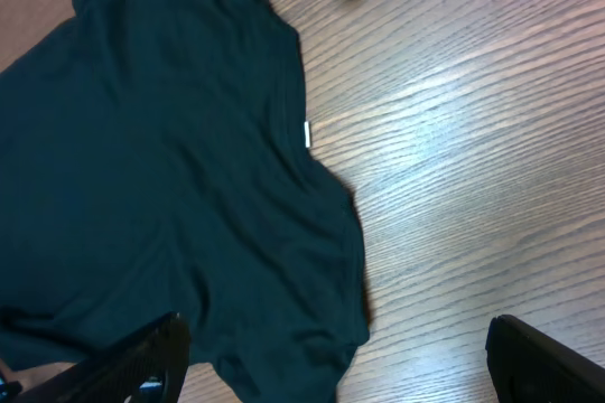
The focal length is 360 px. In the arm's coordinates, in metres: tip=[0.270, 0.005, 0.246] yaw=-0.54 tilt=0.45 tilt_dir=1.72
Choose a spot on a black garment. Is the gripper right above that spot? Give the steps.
Black garment: pixel (165, 206)
Spot straight below the gripper: (418, 215)
Offset right in the picture ≈ -0.294 m
Offset up in the picture ≈ -0.004 m
Picture right, in the arm's axes = (cos(yaw), sin(yaw)) = (cos(-0.54), sin(-0.54)) = (0.858, -0.514)
Picture up, in the arm's axes = (-sin(yaw), cos(yaw)) = (0.514, 0.858)
Move = offset right × picture right + offset up × picture up = -0.294 × (0.858, -0.514) + (-0.004) × (0.514, 0.858) = (-0.254, 0.148) m
Target = tip + move = (0.270, 0.005) + (-0.254, 0.148) = (0.016, 0.153) m
Length of the move = √((-0.254)² + 0.148²) = 0.294 m
Lined up (within 0.02 m)? 0.294 ≥ 0.02, so no
